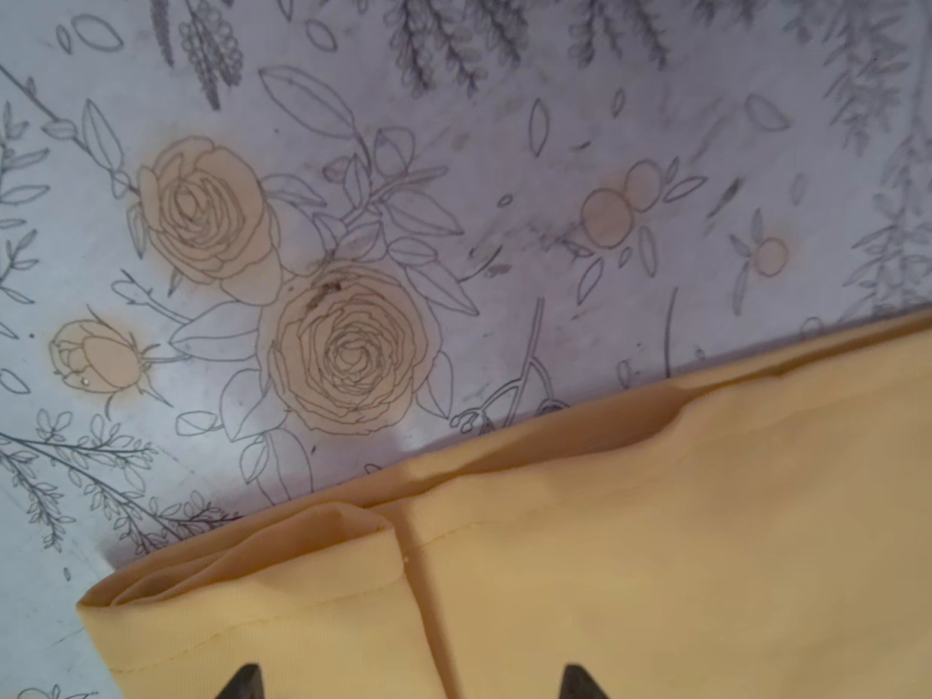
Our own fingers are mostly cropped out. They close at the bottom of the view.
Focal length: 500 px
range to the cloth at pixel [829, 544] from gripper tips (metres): 0.131
